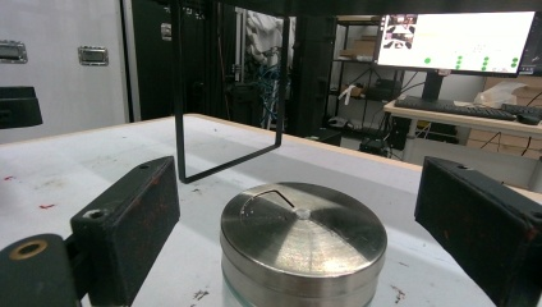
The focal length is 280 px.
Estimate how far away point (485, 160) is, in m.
1.36
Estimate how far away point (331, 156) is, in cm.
44.3
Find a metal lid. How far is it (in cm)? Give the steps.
Pixel: (302, 233)
Endpoints: (221, 225), (384, 252)
Size in the image = sqrt((384 - 221)^2 + (252 - 225)^2) = 165 px
Actual size: about 4.4 cm
Distance = focal length * actual size / size in the image = 280 * 4.4 / 165 = 7.5 cm
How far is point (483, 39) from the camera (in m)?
1.20
